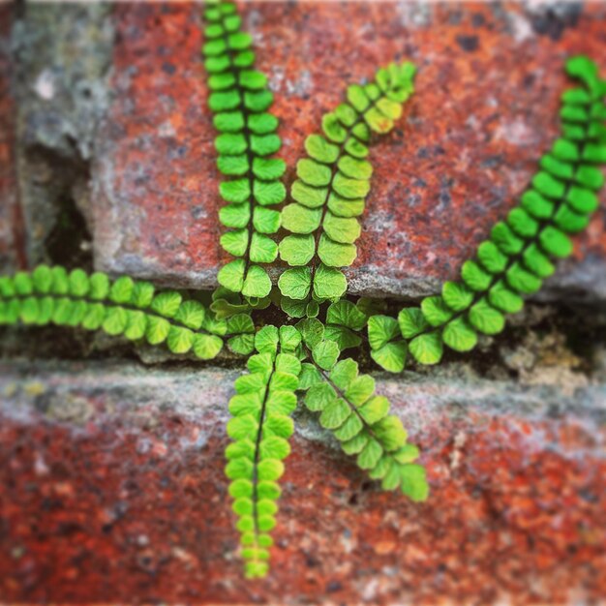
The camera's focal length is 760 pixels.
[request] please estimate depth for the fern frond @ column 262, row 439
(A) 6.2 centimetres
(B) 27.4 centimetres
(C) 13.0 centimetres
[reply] (C)
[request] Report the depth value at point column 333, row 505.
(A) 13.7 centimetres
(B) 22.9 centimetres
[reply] (A)
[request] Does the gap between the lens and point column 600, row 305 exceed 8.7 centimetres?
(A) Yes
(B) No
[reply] (A)
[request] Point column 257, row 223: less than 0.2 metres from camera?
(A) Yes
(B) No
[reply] (A)
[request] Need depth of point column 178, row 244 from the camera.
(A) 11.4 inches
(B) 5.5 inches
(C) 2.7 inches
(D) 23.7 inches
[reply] (B)
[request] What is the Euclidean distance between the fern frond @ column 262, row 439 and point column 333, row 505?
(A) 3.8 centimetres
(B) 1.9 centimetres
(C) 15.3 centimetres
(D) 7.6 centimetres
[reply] (B)
